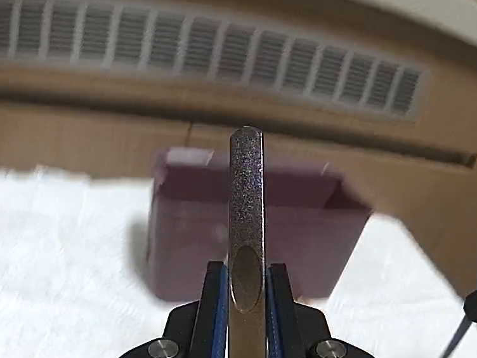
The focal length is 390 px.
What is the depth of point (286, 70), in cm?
43.0
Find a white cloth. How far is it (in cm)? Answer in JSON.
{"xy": [25, 271], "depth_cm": 30.4}
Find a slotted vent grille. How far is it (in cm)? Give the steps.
Location: (127, 37)
Opposite edges: (183, 76), (192, 12)
Size in pixels = sqrt((192 - 183)^2 + (76 - 12)^2) = 65 px
Physical size: about 6.9 cm
Depth = focal length * physical size / size in pixels = 390 * 6.9 / 65 = 41.4 cm
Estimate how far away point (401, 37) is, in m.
0.433
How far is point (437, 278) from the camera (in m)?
0.434
